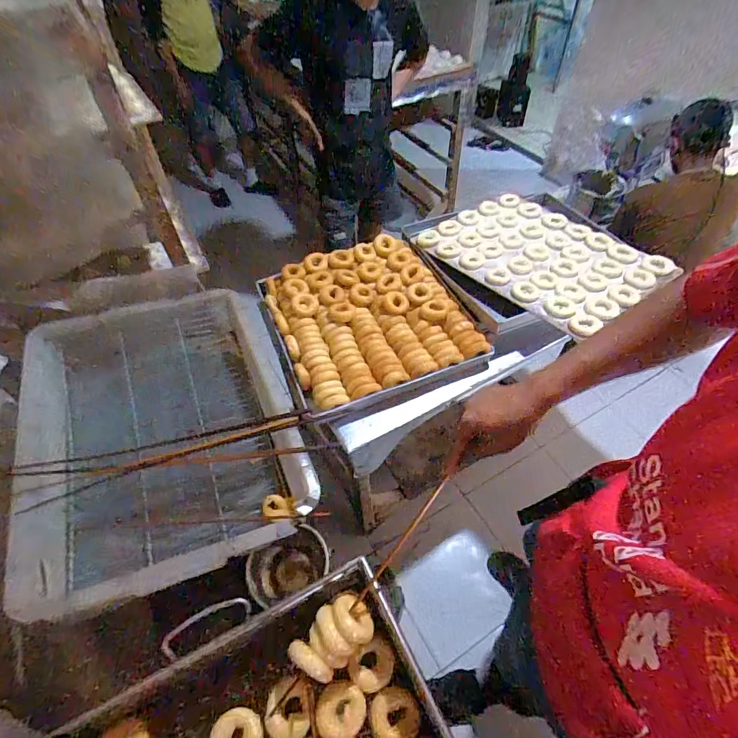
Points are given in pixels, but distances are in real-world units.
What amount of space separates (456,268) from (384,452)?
546 mm

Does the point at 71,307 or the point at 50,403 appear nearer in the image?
the point at 50,403

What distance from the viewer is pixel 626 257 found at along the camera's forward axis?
1086 mm

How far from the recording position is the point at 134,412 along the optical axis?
36.07 inches

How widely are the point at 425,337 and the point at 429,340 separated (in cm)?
1.1

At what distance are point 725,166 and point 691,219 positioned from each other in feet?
0.663

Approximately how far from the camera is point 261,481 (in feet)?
2.832

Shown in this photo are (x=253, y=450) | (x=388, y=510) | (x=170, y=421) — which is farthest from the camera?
(x=388, y=510)

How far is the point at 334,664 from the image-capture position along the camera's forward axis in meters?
0.588

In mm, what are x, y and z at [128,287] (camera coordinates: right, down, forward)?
(-637, -216, 1084)

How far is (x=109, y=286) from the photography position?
3.481 feet

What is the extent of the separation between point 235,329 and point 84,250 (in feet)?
1.327

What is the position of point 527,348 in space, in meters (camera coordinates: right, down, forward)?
(0.406, -0.053, 1.047)

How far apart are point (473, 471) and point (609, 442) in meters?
0.454

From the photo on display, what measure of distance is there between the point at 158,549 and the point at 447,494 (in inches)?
39.06

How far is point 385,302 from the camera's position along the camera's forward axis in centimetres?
108.6

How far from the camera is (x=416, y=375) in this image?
3.136 feet

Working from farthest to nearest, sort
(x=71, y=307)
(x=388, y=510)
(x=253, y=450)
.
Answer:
(x=388, y=510) > (x=71, y=307) > (x=253, y=450)

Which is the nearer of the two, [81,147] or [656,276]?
[81,147]

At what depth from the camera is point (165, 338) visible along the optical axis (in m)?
1.005

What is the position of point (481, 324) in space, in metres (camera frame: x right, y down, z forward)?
(0.283, -0.112, 1.024)

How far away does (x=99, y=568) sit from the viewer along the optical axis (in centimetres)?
73.0

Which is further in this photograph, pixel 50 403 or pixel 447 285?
pixel 447 285
